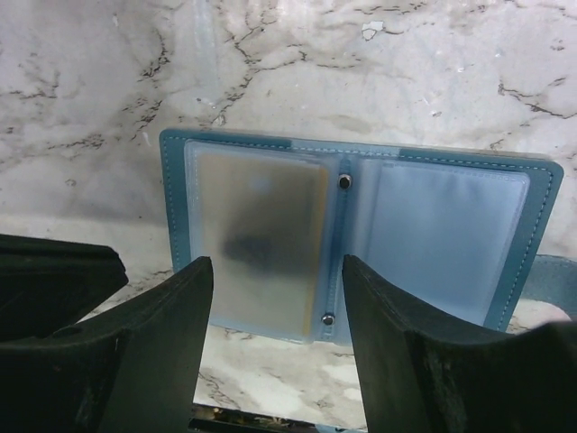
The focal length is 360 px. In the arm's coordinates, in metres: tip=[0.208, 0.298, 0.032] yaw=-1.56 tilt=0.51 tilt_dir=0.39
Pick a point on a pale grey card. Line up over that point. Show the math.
Pale grey card: pixel (261, 239)
Spot straight below the gripper: (280, 256)
Error right in the image ≈ -0.008 m
Error up in the image ≈ 0.007 m
Image right, in the arm's axes = (cos(yaw), sin(yaw)) = (cos(-1.56), sin(-1.56)) = (0.011, -1.000)
Image up, in the arm's axes = (-sin(yaw), cos(yaw)) = (1.000, 0.011)
Move = error right × image right + error up × image up = -0.008 × (0.011, -1.000) + 0.007 × (1.000, 0.011) = (0.007, 0.008) m
Target = tip + move = (0.208, 0.298) + (0.007, 0.008) = (0.215, 0.306) m
Distance to move = √(0.007² + 0.008²) = 0.011 m
Lined up before moving (within 0.02 m)? 0.011 < 0.02, so yes
